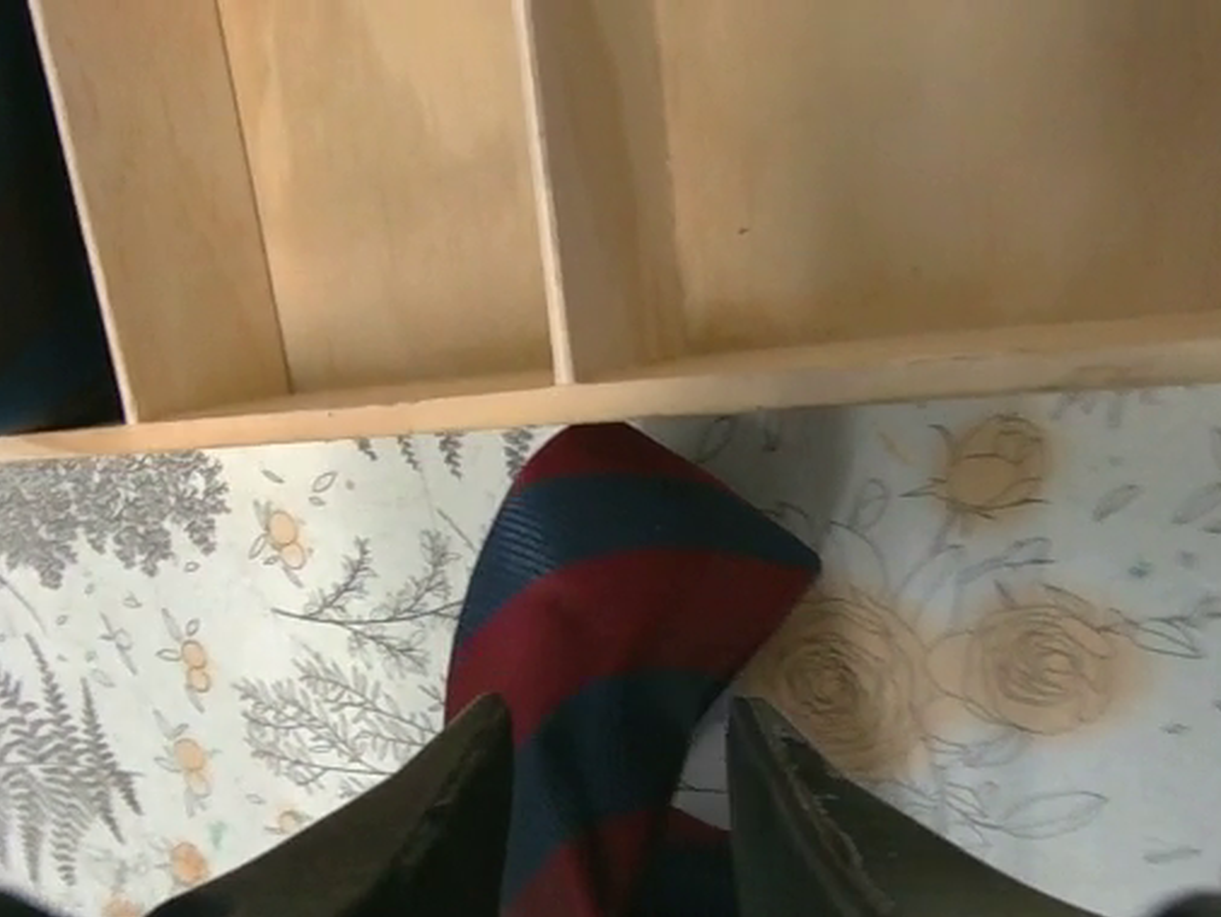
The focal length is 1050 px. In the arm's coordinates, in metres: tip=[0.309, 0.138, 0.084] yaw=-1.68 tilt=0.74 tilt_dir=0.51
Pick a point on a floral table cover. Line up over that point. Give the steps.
Floral table cover: pixel (1210, 645)
Going straight down, the gripper lands at: (623, 718)
Error right in the picture ≈ 0.076 m
Error up in the picture ≈ -0.003 m
Picture right, in the arm's axes = (cos(yaw), sin(yaw)) = (cos(-1.68), sin(-1.68)) = (-0.109, -0.994)
Picture up, in the arm's axes = (-sin(yaw), cos(yaw)) = (0.994, -0.109)
Move = error right * picture right + error up * picture up = 0.076 * (-0.109, -0.994) + (-0.003) * (0.994, -0.109) = (-0.011, -0.075) m
New position = tip + move = (0.309, 0.138) + (-0.011, -0.075) = (0.298, 0.063) m
Length of the move = sqrt((-0.011)^2 + (-0.075)^2) = 0.076 m
Already lined up (within 0.02 m)? 0.076 >= 0.02, so no
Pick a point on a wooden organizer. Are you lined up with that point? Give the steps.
Wooden organizer: pixel (457, 211)
Going straight down, the gripper lands at: (623, 718)
Error right in the picture ≈ -0.078 m
Error up in the picture ≈ 0.075 m
Picture right, in the arm's axes = (cos(yaw), sin(yaw)) = (cos(-1.68), sin(-1.68)) = (-0.109, -0.994)
Picture up, in the arm's axes = (-sin(yaw), cos(yaw)) = (0.994, -0.109)
Move = error right * picture right + error up * picture up = -0.078 * (-0.109, -0.994) + 0.075 * (0.994, -0.109) = (0.083, 0.069) m
New position = tip + move = (0.309, 0.138) + (0.083, 0.069) = (0.392, 0.207) m
Length of the move = sqrt(0.083^2 + 0.069^2) = 0.108 m
Lined up (within 0.02 m)? 0.108 >= 0.02, so no
